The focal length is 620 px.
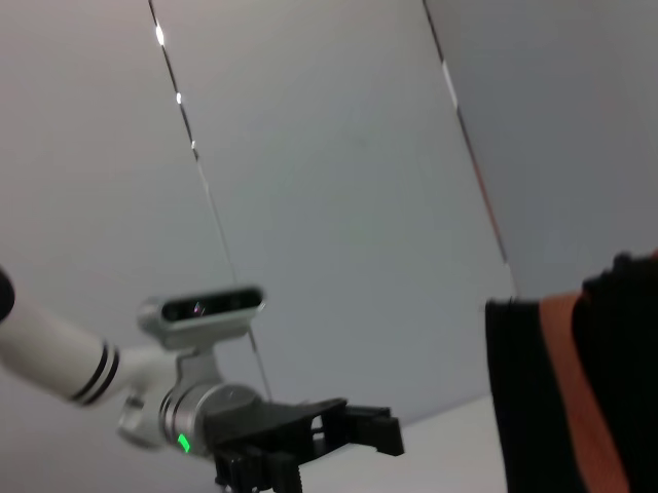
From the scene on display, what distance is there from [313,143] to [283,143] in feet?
0.145

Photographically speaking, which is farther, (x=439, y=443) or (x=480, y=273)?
(x=480, y=273)

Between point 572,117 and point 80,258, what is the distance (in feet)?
2.172

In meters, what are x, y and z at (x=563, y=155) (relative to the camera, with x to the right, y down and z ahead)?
(0.296, -0.120, 0.816)

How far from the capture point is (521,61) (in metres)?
0.835

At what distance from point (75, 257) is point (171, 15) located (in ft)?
1.191

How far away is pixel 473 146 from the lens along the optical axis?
977 millimetres

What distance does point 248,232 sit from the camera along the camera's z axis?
888 millimetres

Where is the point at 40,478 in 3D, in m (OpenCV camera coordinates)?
(-0.389, 0.304, 0.828)

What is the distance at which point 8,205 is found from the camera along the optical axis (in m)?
0.823

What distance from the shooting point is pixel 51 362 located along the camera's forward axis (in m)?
0.487

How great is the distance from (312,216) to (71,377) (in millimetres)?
473

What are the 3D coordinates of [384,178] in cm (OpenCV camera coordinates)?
(7.3, -10.6, 93.9)

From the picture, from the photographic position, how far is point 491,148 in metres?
0.937

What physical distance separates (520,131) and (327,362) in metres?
0.427

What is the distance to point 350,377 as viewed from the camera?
91.5 cm

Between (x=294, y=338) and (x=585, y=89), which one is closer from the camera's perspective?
(x=585, y=89)

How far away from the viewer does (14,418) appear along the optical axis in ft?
2.705

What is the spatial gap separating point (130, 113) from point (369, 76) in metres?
0.351

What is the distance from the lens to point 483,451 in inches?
29.73
